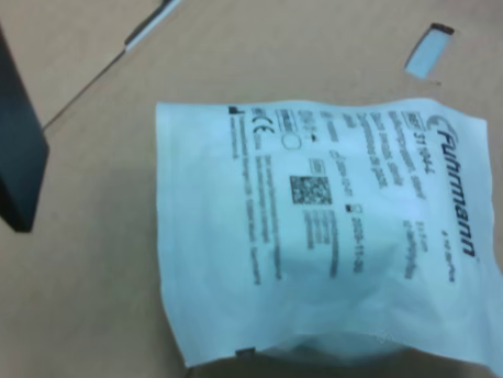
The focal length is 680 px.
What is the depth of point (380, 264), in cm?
13.6
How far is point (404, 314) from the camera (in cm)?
13.6
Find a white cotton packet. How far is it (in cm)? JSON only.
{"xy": [324, 231], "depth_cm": 13.7}
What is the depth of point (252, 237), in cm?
13.6
